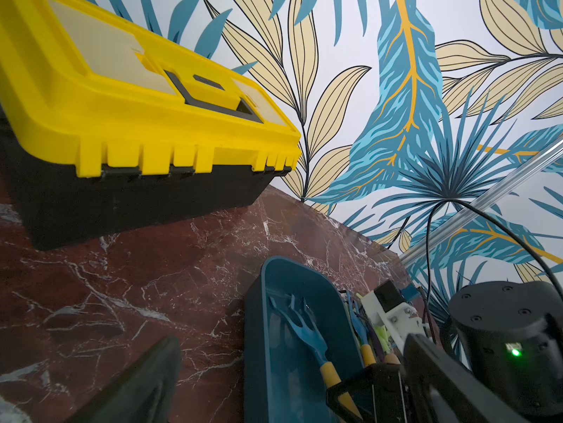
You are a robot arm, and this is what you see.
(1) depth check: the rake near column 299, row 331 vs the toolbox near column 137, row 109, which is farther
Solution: That's the rake.
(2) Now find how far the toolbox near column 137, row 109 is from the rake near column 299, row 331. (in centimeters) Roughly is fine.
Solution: About 33 centimeters, straight-line.
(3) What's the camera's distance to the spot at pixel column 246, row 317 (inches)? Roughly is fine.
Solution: Around 13 inches.
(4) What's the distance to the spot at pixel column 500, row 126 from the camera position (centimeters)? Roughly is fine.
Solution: The depth is 63 centimeters.
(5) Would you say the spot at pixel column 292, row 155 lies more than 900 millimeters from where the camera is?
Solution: No
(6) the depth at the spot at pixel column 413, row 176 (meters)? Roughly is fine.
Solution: Close to 0.69 meters.
